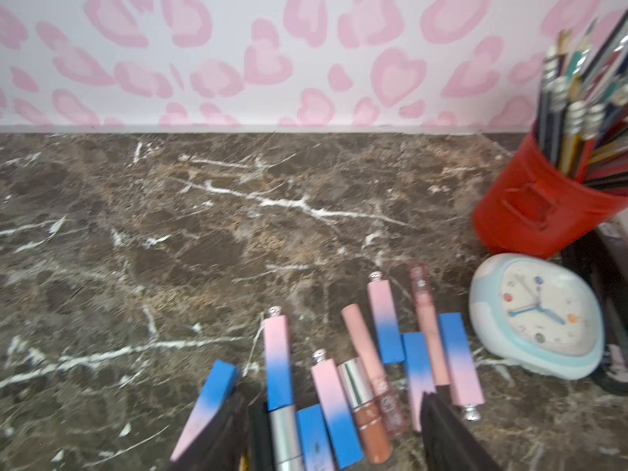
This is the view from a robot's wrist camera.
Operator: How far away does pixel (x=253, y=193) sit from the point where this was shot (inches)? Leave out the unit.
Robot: 13.7
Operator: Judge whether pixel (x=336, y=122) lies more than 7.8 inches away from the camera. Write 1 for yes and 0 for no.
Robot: 1
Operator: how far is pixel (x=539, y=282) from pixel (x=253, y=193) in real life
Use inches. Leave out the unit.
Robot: 12.7
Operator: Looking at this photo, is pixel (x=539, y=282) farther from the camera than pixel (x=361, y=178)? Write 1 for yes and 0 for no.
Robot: 0
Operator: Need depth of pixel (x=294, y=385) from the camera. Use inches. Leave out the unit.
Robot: 9.5
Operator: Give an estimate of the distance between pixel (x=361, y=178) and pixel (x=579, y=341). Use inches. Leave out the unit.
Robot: 10.3
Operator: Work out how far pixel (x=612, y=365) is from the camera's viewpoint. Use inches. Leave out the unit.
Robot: 8.3
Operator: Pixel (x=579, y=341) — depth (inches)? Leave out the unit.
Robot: 8.1
